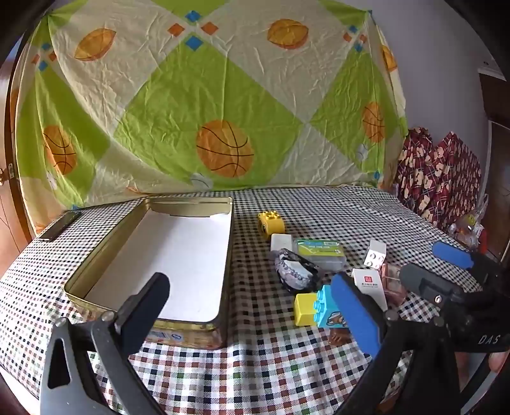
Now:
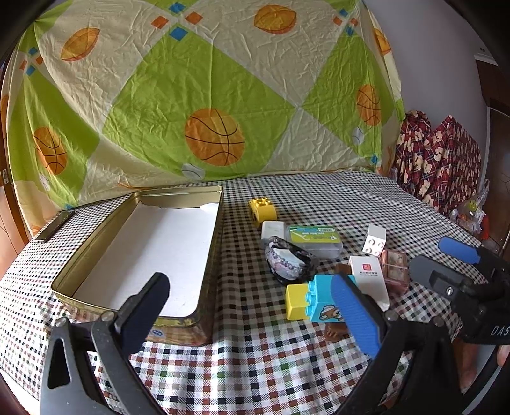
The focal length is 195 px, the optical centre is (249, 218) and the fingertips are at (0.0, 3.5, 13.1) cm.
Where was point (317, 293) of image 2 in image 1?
[326, 301]
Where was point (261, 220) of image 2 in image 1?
[270, 233]
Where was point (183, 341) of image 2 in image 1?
[199, 345]
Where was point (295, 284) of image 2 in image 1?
[303, 293]
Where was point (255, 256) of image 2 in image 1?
[265, 266]
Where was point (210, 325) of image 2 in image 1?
[225, 330]
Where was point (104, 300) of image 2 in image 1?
[117, 304]
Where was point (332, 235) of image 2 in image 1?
[337, 249]
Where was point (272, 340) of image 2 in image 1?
[282, 344]
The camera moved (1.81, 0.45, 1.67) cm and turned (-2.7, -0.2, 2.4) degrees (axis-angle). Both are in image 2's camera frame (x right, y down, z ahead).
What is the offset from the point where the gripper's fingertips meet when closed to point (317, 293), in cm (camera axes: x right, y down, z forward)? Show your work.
Match in image 1: (326, 301)
Lens distortion: too large to triangulate
Depth ≈ 14.3 cm
Right of the camera ≈ 5.5 cm
Down from the camera ≈ 6.1 cm
Offset = (right, down, depth) - fingertips = (5.5, 6.1, 14.3) - (0.0, 3.5, 13.1) = (5.5, 2.6, 1.2) cm
Between the fingers? no
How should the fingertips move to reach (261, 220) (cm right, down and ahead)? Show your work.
Match in image 1: (270, 233)
Lens distortion: small
Corrected for the turn = (270, 233) rotated by (2.7, 0.2, -2.4) degrees = (271, 223)
Shift in x = 271 - 261 = 10 px
Pixels from centre = 271 - 249 = 22 px
Depth = (focal length · move right - pixels from centre · move ahead) / shift = (195 · 1.81 - 22 · 1.67) / 10 = (352.95 - 36.74) / 10 = 316.21 / 10 = 31.6 cm
Right of the camera = (x - centre x) · depth / focal length = (261 - 249) · 31.6 / 195 = 1.9 cm
Down from the camera = (y - centre y) · depth / focal length = (220 - 218) · 31.6 / 195 = 0.3 cm
Offset = (right, down, depth) - fingertips = (1.9, 0.3, 31.6) - (0.0, 3.5, 13.1) = (1.9, -3.2, 18.5) cm
Between the fingers? no
